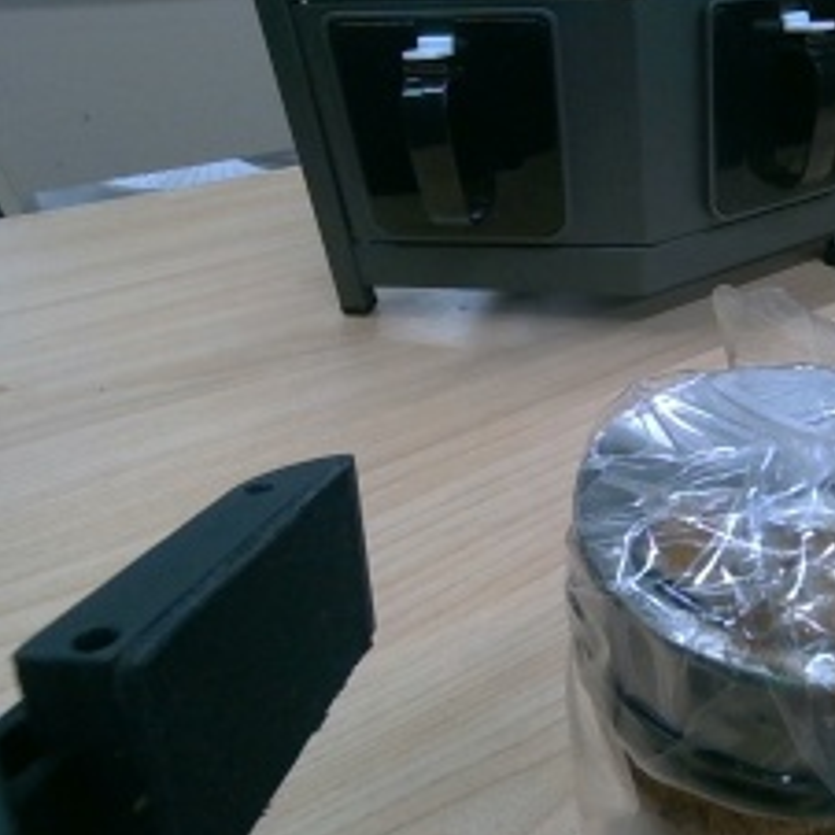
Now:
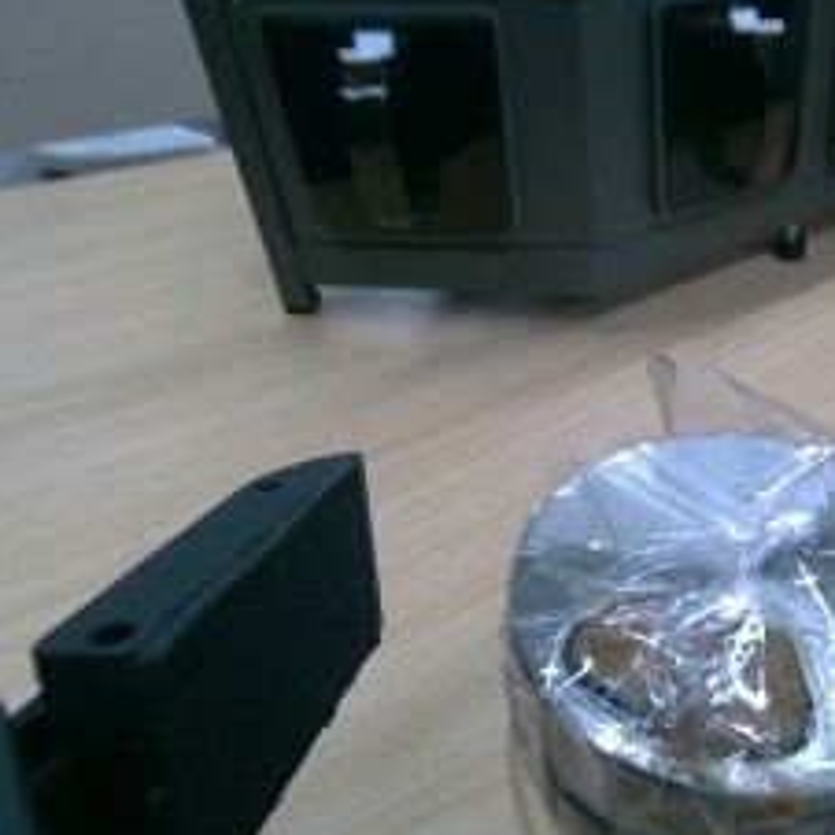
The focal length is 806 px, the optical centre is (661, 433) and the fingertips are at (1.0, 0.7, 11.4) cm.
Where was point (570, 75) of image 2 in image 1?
[623, 71]
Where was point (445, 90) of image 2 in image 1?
[503, 89]
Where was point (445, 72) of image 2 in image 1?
[503, 71]
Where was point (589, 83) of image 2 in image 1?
[641, 78]
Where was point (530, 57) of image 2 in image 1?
[584, 53]
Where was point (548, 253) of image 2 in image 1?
[600, 250]
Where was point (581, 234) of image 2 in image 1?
[633, 232]
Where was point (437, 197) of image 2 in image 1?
[493, 197]
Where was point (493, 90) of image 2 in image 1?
[547, 87]
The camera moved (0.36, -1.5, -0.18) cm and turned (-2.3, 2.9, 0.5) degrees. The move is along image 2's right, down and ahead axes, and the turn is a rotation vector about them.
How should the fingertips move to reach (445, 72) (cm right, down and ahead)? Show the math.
In image 1: (503, 71)
Lens distortion: small
Without the rotation = (503, 71) rotated by (2.3, -2.9, -0.5) degrees = (453, 29)
Shift in y = 29 − 72 = -43 px
Pixels from centre = 29 − 433 = -404 px
Depth = (focal length × move down − pixels from centre × move ahead) ÷ shift = (806 × (-1.5) − (-404) × (-0.18)) ÷ (-43) = (-1209 − 72.72) ÷ (-43) = -1281.72 ÷ (-43) = 29.8 cm
Right of the camera ≈ -8.1 cm
Down from the camera ≈ -13.5 cm
From the fingertips = (right, down, depth) − fingertips = (-8.1, -13.5, 29.8) − (1.0, 0.7, 11.4) = (-9.1, -14.2, 18.4) cm
Would the fingertips close on that exact spot? no
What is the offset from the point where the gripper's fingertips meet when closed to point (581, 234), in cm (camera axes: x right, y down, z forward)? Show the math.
In image 1: (633, 232)
Lens distortion: small
Without the rotation = (633, 232) rotated by (2.3, -2.9, -0.5) degrees = (590, 197)
Shift in y = 197 − 234 = -37 px
Pixels from centre = 197 − 433 = -236 px
Depth = (focal length × move down − pixels from centre × move ahead) ÷ shift = (806 × (-1.5) − (-236) × (-0.18)) ÷ (-37) = (-1209 − 42.48) ÷ (-37) = -1251.48 ÷ (-37) = 33.8 cm
Right of the camera = (x − centre x) × depth ÷ focal length = (581 − 661) × 33.8 ÷ 806 = -3.4 cm
Down from the camera = (y − centre y) × depth ÷ focal length = (234 − 433) × 33.8 ÷ 806 = -8.3 cm
From the fingertips = (right, down, depth) − fingertips = (-3.4, -8.3, 33.8) − (1.0, 0.7, 11.4) = (-4.4, -9.0, 22.4) cm
Would the fingertips close on that exact spot? no
